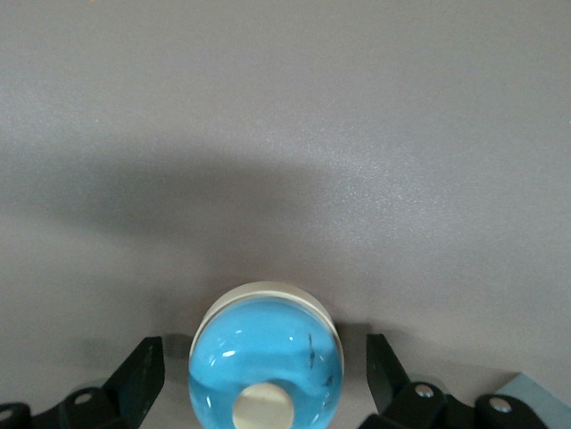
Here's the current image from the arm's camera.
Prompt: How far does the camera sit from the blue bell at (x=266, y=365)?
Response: 118 millimetres

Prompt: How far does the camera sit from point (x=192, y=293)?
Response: 147 millimetres

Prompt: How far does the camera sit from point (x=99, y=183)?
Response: 143 millimetres

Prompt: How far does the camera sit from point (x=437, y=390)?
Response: 103 millimetres

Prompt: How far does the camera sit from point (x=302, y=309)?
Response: 132 millimetres

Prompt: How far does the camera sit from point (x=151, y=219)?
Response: 144 millimetres

